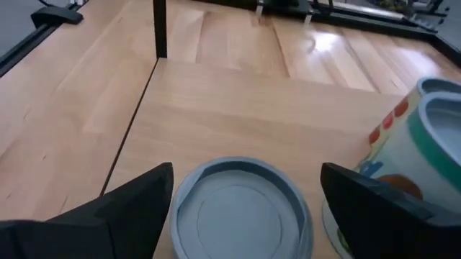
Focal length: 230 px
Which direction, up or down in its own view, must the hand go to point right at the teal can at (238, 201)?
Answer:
Down.
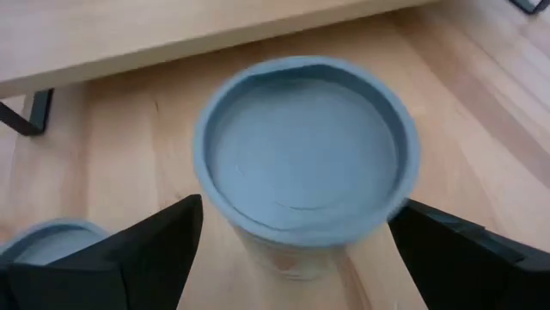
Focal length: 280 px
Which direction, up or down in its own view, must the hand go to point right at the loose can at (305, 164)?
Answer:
Up.
